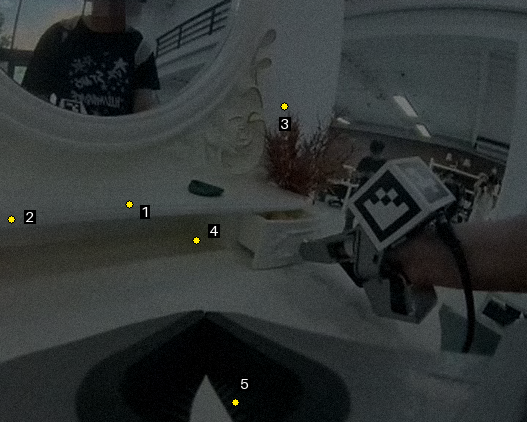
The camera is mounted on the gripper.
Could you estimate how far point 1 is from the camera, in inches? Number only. 8.5
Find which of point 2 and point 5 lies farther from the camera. point 2
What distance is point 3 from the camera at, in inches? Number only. 19.6
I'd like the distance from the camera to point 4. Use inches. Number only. 14.5
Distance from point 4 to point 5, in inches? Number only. 12.7
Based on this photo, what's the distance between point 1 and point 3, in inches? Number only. 16.4
